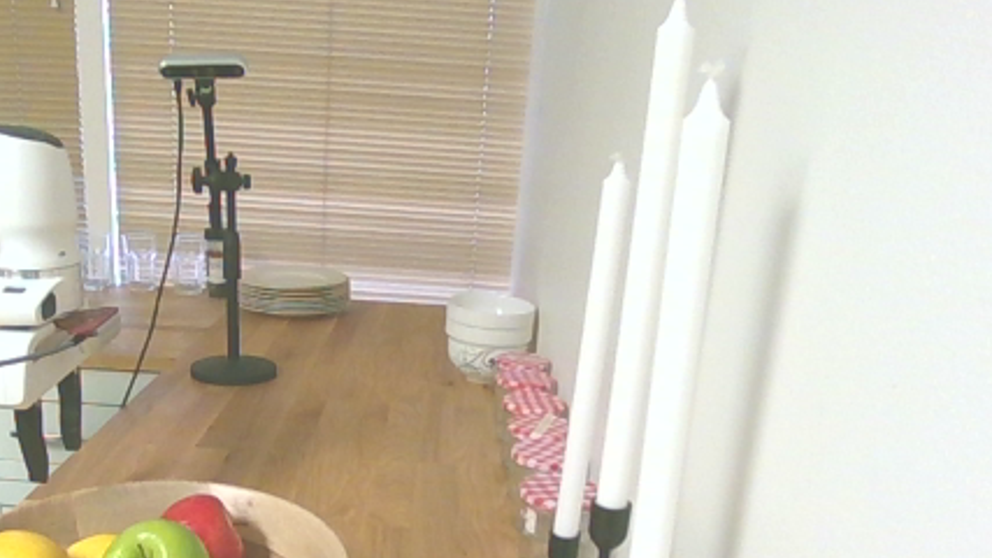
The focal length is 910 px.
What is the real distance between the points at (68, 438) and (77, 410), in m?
0.035
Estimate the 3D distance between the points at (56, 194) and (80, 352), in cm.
19.2
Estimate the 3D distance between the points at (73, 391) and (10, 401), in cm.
14.5
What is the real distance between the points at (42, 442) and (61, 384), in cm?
9.7
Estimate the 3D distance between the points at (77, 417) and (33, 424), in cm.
10.6
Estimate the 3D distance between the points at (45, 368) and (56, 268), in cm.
10.0
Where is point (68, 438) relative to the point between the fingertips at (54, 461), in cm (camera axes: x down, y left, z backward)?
-2.4, -0.4, -3.4
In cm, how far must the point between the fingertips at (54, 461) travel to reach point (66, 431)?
4.5
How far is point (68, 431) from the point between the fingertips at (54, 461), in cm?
4.5
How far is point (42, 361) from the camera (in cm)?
90.4
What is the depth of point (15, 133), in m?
0.848
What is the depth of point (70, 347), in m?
0.971
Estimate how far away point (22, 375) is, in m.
0.856
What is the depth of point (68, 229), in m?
0.893
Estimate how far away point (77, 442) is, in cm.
102.7
